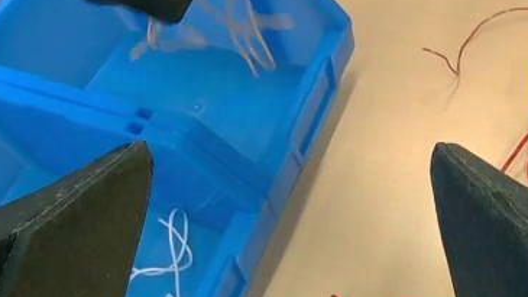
end effector lateral offset to the blue bin located at x=62, y=47: left: 8 inches
range to the blue bin located at x=62, y=47: 18 inches
